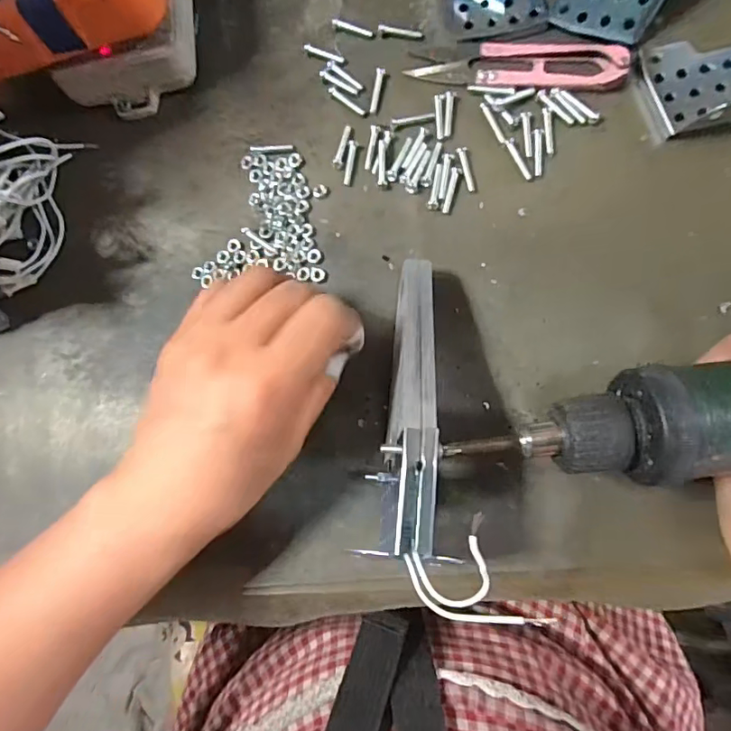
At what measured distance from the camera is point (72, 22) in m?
0.24

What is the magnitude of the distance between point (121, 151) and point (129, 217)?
3.9cm

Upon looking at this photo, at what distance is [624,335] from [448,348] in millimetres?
81

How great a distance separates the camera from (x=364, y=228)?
0.27m

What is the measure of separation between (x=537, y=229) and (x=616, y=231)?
0.118 feet

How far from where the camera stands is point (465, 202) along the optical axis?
27.0cm

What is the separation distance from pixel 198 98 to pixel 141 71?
0.03 m

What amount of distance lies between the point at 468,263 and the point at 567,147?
2.87 inches

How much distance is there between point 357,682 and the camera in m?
0.26

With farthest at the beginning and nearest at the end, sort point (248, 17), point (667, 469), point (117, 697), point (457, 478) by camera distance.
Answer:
point (117, 697)
point (248, 17)
point (457, 478)
point (667, 469)

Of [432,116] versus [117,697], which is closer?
[432,116]

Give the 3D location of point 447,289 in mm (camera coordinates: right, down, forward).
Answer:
(39, -36, 263)

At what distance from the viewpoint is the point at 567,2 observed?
275 millimetres

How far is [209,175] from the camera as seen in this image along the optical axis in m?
0.29

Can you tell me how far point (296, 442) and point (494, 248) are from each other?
0.448 feet

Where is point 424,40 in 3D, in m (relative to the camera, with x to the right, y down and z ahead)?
(0.029, -0.165, 0.285)

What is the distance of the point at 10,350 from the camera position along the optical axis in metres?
0.29

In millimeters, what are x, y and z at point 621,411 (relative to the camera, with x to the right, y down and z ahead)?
(87, 17, 183)

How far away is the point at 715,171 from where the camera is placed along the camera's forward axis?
0.26 m

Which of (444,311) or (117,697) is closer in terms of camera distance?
(444,311)

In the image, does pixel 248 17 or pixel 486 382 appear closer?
pixel 486 382

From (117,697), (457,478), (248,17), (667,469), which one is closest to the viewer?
(667,469)

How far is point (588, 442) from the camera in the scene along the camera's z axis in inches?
7.14
